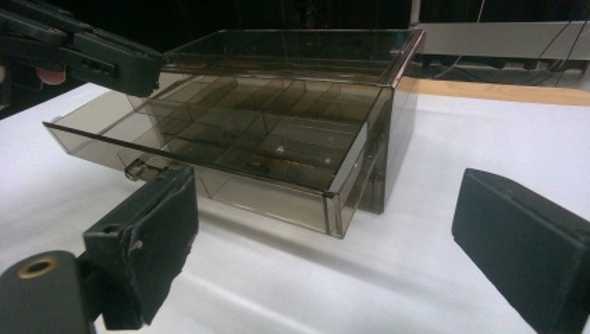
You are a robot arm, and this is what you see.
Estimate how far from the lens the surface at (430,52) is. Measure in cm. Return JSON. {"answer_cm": 159.0}
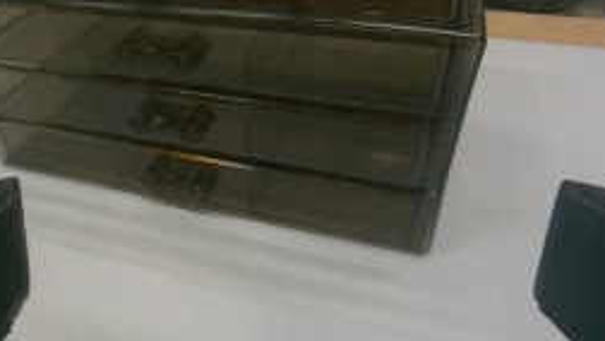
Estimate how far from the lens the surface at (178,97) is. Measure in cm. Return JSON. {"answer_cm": 21.7}
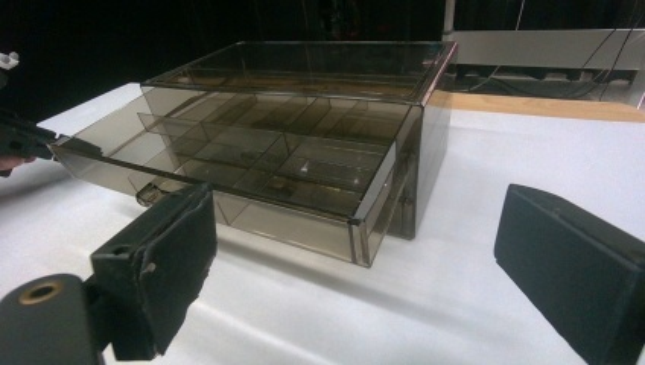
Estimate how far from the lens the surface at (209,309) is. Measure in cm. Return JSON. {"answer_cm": 21.2}
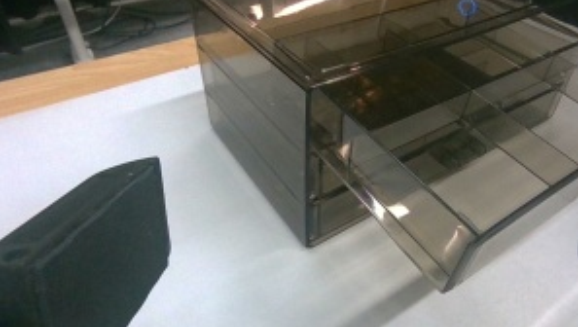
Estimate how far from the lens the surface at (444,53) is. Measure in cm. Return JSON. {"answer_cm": 20.3}
